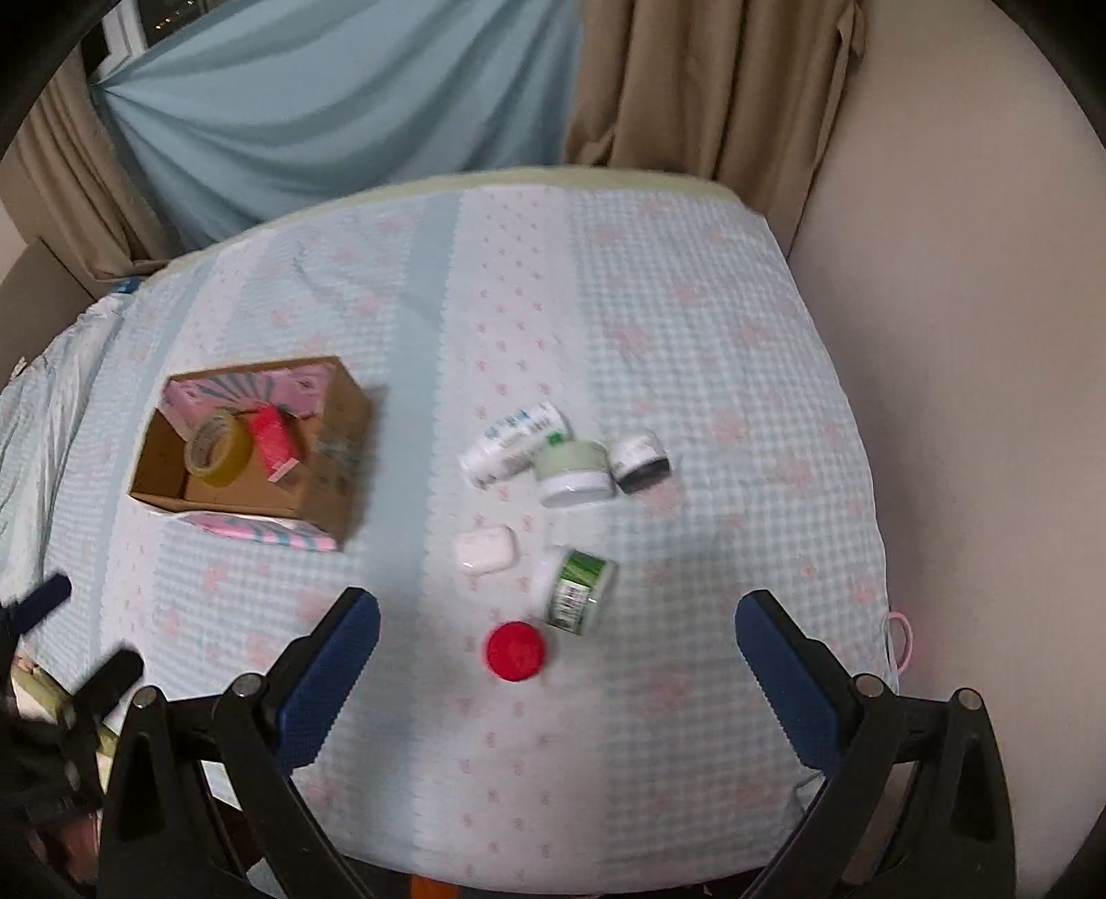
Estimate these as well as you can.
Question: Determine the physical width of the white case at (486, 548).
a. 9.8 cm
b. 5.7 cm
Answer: b

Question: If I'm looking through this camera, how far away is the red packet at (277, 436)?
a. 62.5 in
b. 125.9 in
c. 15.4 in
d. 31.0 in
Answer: c

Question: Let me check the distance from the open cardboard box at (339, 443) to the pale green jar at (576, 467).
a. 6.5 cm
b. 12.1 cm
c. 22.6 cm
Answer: c

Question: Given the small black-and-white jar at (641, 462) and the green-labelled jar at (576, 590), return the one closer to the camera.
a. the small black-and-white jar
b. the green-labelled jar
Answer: b

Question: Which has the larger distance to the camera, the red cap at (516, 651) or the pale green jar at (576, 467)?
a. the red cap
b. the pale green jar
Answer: b

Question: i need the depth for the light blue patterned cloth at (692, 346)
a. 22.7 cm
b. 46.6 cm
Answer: b

